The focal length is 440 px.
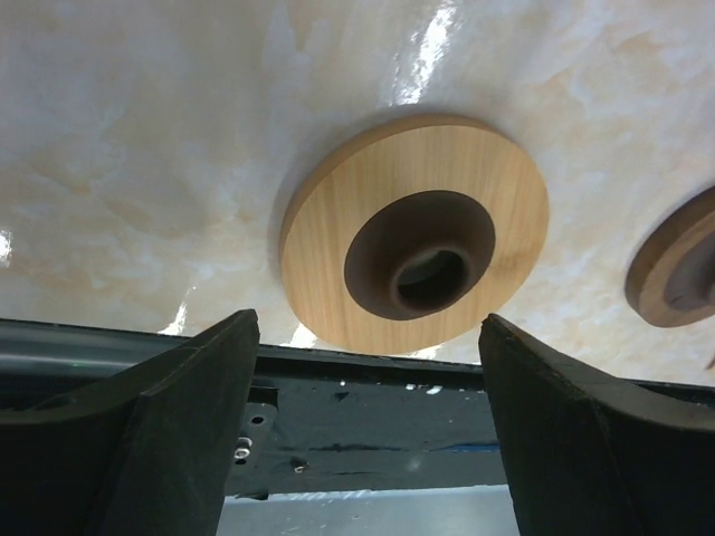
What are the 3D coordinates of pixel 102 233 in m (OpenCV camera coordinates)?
(-0.097, -0.013, 0.161)

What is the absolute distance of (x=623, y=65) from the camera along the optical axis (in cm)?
16.8

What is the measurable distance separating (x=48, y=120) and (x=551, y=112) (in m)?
0.178

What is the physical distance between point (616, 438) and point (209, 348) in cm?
8.7

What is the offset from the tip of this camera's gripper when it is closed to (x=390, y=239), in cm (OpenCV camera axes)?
(1.0, -3.1, 2.3)

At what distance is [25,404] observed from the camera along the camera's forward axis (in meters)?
0.187

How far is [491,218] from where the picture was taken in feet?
0.609

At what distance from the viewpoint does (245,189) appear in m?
0.163

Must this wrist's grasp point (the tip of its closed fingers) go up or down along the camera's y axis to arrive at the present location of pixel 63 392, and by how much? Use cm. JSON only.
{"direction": "down", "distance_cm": 3.7}

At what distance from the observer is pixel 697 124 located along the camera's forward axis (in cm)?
19.5

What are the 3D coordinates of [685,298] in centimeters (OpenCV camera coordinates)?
(19.0, 1.8, 25.4)

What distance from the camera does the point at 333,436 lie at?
271 mm

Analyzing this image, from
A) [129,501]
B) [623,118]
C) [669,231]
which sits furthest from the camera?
[669,231]

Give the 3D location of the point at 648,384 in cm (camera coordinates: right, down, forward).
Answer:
(22.8, 9.3, 34.6)

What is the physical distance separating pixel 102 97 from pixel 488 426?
30.3 centimetres

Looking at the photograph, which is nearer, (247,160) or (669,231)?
(247,160)

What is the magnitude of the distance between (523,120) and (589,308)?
14.2 cm

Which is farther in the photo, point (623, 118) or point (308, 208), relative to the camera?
point (623, 118)

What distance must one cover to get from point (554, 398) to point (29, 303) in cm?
19.1

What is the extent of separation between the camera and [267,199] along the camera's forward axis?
0.553 ft

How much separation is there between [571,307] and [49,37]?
0.266m

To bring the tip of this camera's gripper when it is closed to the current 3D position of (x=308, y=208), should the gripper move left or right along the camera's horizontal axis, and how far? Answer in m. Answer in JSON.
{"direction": "left", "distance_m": 0.021}

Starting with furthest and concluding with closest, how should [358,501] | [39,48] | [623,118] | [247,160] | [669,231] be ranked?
[358,501]
[669,231]
[623,118]
[247,160]
[39,48]

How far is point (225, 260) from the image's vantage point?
0.181m

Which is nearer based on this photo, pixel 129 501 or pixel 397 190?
pixel 129 501

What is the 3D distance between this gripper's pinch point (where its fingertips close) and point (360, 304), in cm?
4.8

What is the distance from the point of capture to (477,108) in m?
0.165
